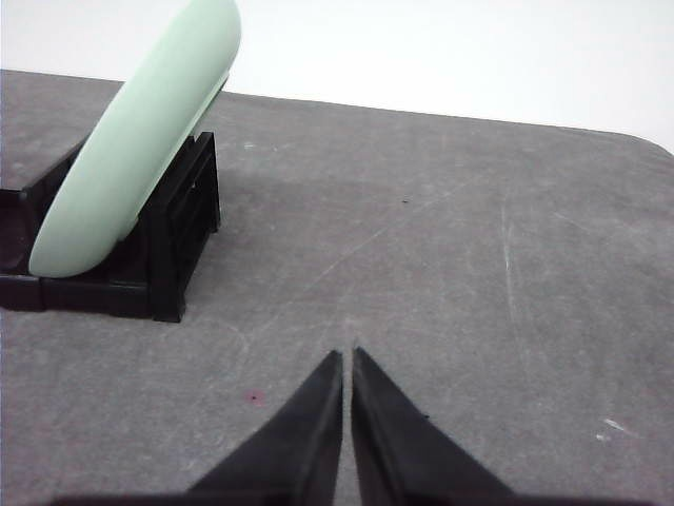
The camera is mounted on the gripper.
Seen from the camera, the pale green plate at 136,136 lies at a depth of 21 cm.
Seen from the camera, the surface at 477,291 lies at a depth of 35 cm.
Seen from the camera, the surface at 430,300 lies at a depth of 33 cm.
